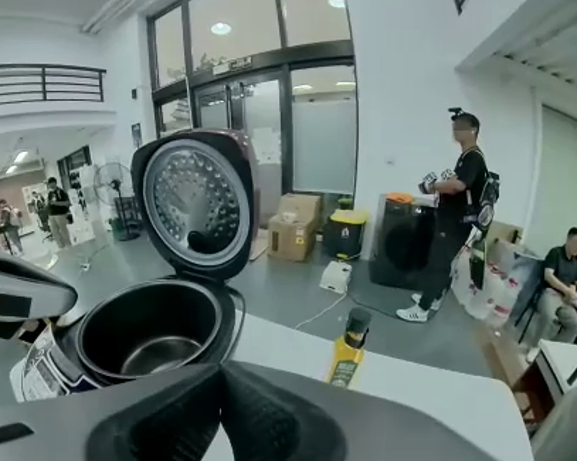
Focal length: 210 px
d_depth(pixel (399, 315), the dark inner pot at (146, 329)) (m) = 1.379
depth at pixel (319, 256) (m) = 2.781
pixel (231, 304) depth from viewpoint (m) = 0.346
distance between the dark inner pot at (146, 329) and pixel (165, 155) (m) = 0.357
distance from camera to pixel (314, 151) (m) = 3.027
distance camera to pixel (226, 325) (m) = 0.293
